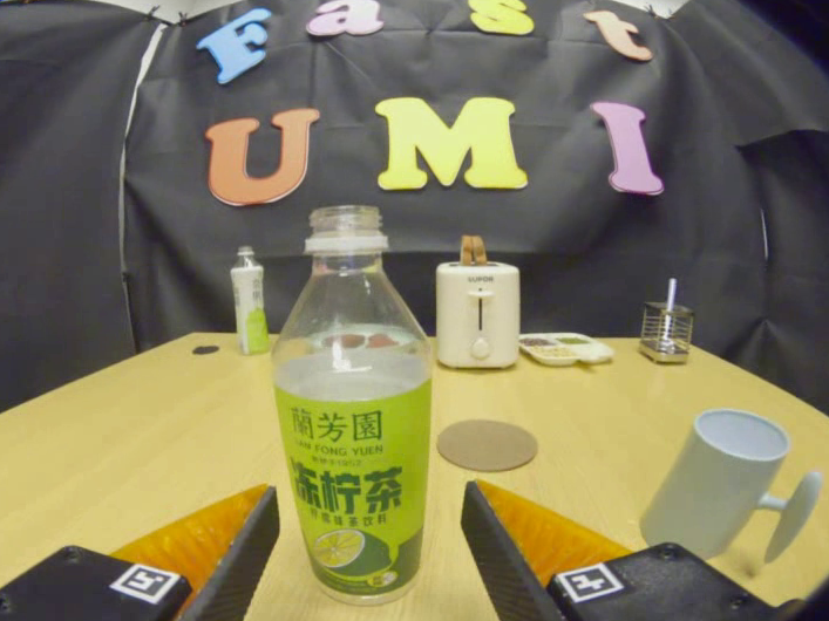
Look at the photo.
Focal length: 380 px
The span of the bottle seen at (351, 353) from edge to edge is 5.1 cm.
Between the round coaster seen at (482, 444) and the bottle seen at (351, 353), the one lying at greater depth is the round coaster.
